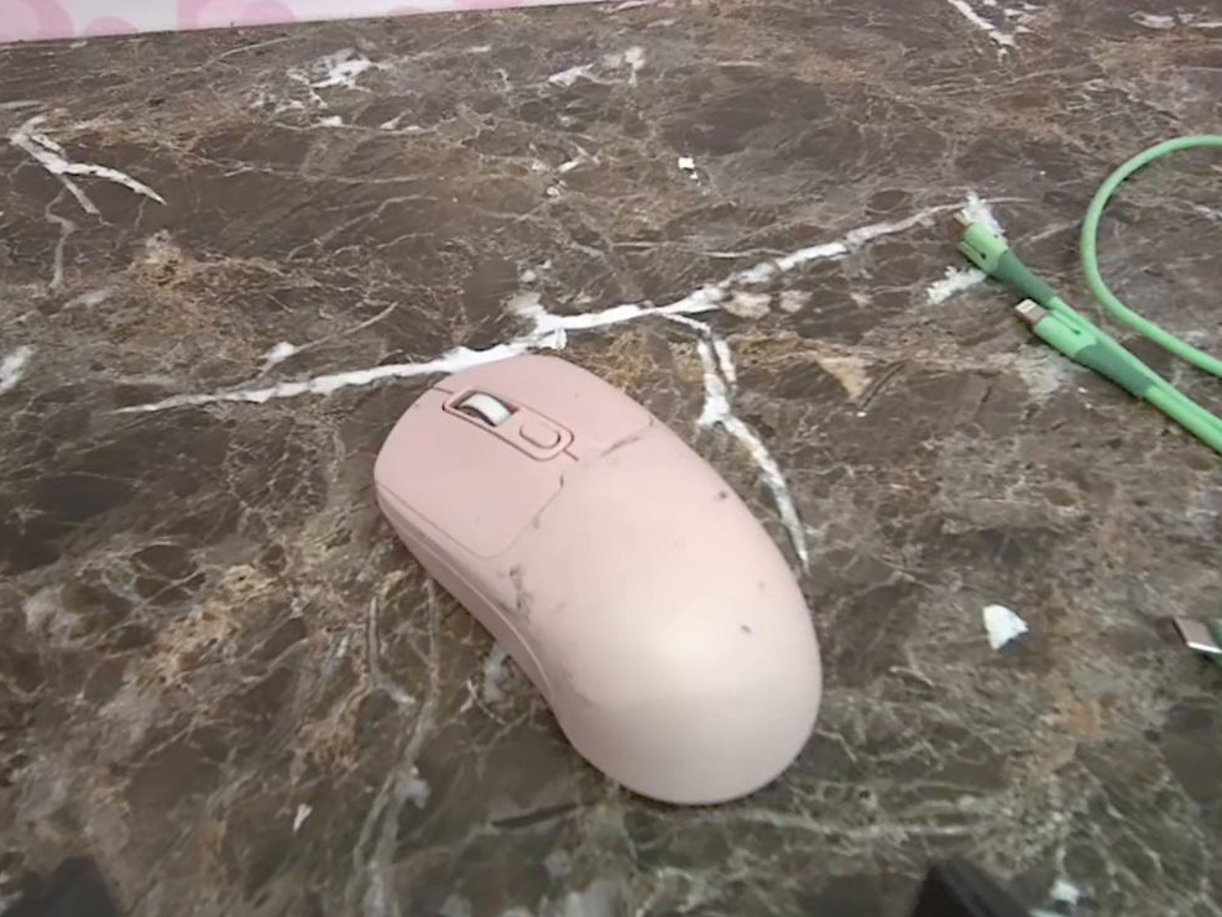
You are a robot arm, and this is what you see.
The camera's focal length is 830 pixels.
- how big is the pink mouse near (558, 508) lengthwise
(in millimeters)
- 108 mm
